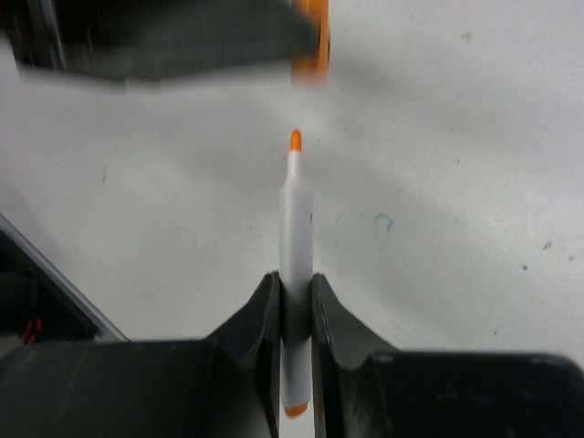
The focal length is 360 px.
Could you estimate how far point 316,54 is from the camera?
0.407ft

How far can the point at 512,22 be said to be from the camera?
0.822ft

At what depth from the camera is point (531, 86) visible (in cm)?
24.4

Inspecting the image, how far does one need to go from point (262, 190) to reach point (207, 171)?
60mm

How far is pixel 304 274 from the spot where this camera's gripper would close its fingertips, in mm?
19

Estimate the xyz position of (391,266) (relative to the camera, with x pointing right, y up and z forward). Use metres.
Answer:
(0.069, -0.032, 0.269)

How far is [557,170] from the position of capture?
0.773 ft

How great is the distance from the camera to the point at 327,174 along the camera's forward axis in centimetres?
29.1

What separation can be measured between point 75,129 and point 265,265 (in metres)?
0.279

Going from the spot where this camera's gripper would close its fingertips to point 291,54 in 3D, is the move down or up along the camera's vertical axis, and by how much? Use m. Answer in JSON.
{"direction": "up", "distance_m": 0.077}

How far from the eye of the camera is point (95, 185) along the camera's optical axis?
0.381 meters

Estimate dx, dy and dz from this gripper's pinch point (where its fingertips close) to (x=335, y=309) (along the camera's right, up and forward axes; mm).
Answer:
(12, -6, -47)

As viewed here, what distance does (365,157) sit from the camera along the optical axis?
281 millimetres

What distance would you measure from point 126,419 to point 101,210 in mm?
397

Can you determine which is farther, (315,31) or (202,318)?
(202,318)

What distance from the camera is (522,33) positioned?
0.248m

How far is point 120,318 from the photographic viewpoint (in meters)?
0.357

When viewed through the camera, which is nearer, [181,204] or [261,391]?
[261,391]

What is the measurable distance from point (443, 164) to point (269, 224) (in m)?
0.145

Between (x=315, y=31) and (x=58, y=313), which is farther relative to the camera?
(x=58, y=313)

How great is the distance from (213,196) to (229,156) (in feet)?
0.128

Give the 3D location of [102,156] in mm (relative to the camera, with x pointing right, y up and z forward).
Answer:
(-210, 73, 380)

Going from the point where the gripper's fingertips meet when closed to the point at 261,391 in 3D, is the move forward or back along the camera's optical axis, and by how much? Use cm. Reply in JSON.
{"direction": "back", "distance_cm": 8.2}

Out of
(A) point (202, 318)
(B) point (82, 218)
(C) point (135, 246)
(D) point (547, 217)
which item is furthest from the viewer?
(B) point (82, 218)

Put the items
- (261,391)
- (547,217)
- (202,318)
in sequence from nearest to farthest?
(261,391), (547,217), (202,318)

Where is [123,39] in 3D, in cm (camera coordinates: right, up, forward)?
(-5.8, 6.1, 11.7)

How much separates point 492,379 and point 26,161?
0.528 meters
